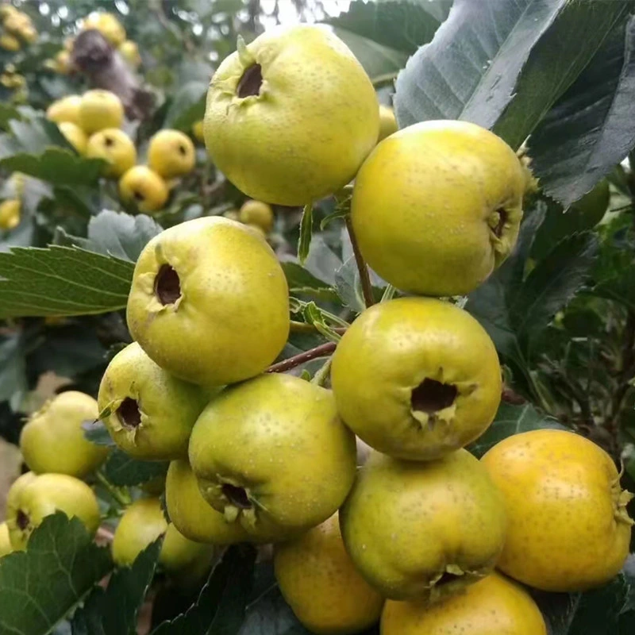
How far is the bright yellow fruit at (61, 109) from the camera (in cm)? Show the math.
Edge pixels: (47, 109), (79, 109)
Actual size ≈ 2.1 cm
Apparent size = 79 - 47 = 32 px
Focal length ≈ 600 px
Distance = focal length · actual size / apparent size = 600 · 2.1 / 32 = 39.4 cm
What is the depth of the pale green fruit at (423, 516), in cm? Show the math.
Edge pixels: (339, 524), (507, 524)
Actual size ≈ 2.2 cm
Apparent size = 507 - 339 = 168 px
Distance = focal length · actual size / apparent size = 600 · 2.2 / 168 = 7.9 cm
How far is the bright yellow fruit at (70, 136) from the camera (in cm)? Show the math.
Edge pixels: (58, 123), (85, 153)
Actual size ≈ 2.5 cm
Apparent size = √((85 - 58)² + (153 - 123)²) = 40 px
Distance = focal length · actual size / apparent size = 600 · 2.5 / 40 = 37.5 cm
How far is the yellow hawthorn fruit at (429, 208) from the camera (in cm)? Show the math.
Edge pixels: (350, 208), (522, 208)
Actual size ≈ 2.3 cm
Apparent size = 522 - 350 = 172 px
Distance = focal length · actual size / apparent size = 600 · 2.3 / 172 = 8.0 cm
